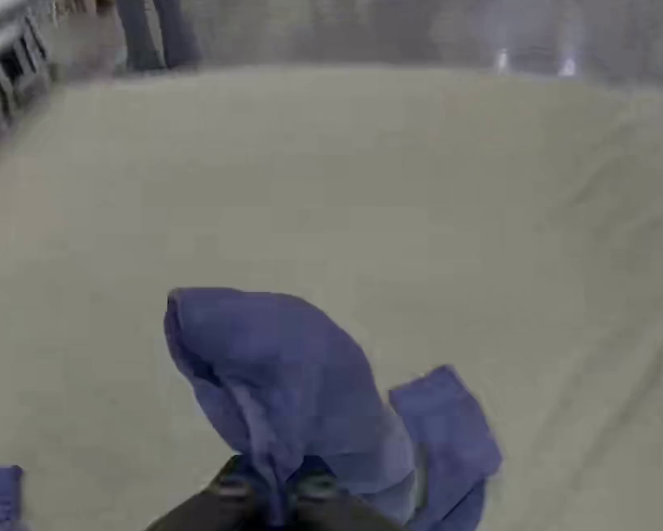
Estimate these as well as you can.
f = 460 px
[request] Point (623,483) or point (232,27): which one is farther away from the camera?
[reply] point (232,27)
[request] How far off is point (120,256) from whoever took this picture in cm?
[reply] 72.7
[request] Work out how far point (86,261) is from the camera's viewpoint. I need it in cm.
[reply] 72.8
